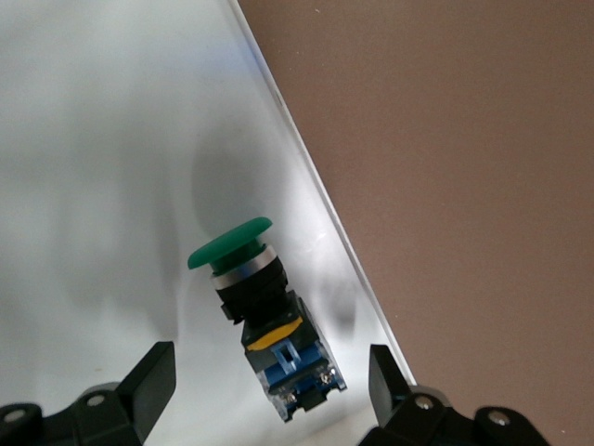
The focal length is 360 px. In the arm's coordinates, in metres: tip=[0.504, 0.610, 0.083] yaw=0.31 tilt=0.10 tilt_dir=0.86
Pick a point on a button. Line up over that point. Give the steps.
Button: at (262, 311)
Spot straight below the gripper: (275, 355)
Error right in the picture ≈ -0.006 m
Error up in the picture ≈ 0.026 m
Picture right, in the arm's axes = (cos(yaw), sin(yaw)) = (cos(0.31), sin(0.31)) = (0.952, 0.305)
Picture up, in the arm's axes = (-sin(yaw), cos(yaw)) = (-0.305, 0.952)
Move = error right * picture right + error up * picture up = -0.006 * (0.952, 0.305) + 0.026 * (-0.305, 0.952) = (-0.014, 0.023) m
New position = tip + move = (0.504, 0.610) + (-0.014, 0.023) = (0.490, 0.633) m
Distance to move = sqrt((-0.014)^2 + 0.023^2) = 0.027 m
Already lined up (within 0.02 m)? 0.027 >= 0.02, so no
